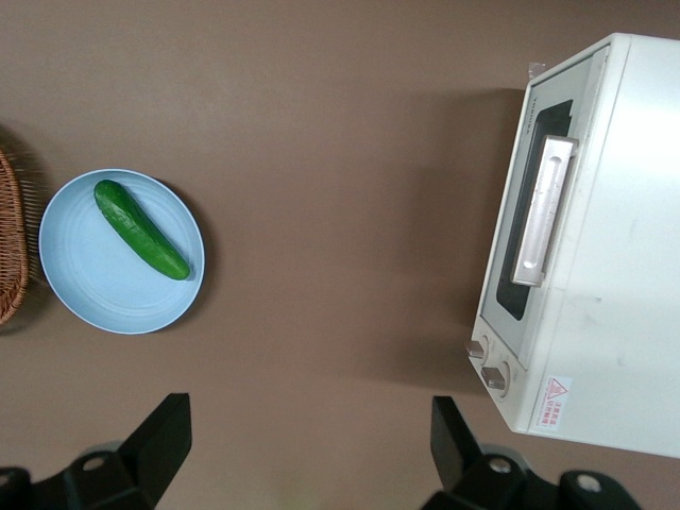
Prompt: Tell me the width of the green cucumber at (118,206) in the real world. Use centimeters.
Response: 4.1 cm

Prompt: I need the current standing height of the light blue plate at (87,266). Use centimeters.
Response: 1.8 cm

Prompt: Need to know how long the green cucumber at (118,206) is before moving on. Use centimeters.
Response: 15.9 cm

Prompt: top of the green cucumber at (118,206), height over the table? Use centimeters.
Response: 3.9 cm

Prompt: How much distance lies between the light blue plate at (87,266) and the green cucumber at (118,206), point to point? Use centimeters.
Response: 11.7 cm

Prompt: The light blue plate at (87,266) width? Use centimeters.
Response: 22.8 cm

